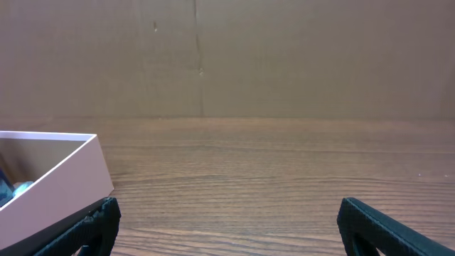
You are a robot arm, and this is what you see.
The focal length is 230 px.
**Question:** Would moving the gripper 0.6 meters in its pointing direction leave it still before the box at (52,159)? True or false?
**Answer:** False

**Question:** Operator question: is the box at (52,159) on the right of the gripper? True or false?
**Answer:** False

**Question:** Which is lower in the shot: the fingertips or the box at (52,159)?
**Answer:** The fingertips

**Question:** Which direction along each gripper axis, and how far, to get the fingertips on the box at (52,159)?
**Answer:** Left by 0.283 meters, down by 0.132 meters, forward by 0.243 meters

